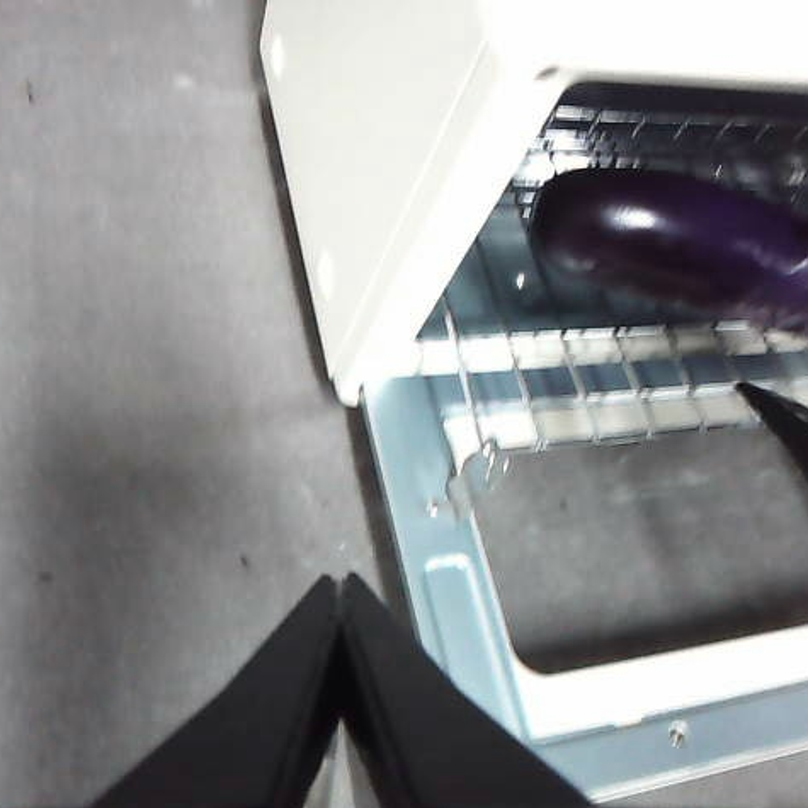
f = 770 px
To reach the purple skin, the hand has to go right.
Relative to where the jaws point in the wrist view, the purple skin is four centimetres up.
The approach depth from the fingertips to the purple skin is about fourteen centimetres.
